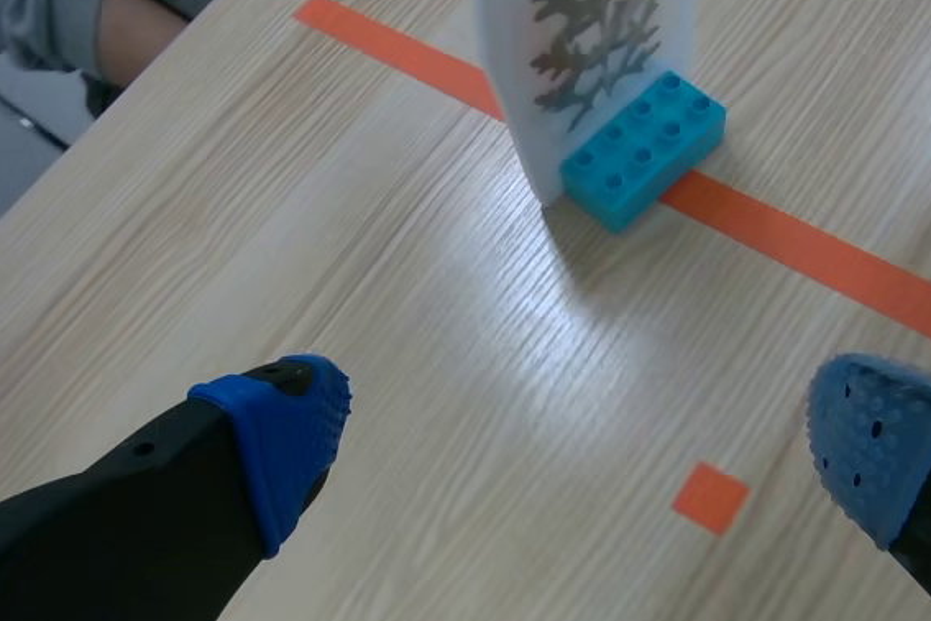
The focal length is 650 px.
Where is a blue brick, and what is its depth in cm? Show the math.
Pixel: (670, 128)
Edge pixels: (581, 206), (707, 95)
Apparent size = √((707 - 581)² + (206 - 95)²) = 168 px
Actual size ≈ 6.5 cm
Depth = focal length × actual size / apparent size = 650 × 6.5 / 168 = 25.1 cm
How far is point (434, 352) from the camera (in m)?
0.269
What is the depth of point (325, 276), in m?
0.294
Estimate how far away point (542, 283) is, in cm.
26.8
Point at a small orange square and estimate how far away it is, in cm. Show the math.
Pixel: (710, 500)
Edge pixels: (686, 484), (736, 512)
Apparent size = √((736 - 686)² + (512 - 484)²) = 57 px
Actual size ≈ 1.9 cm
Depth = focal length × actual size / apparent size = 650 × 1.9 / 57 = 21.7 cm
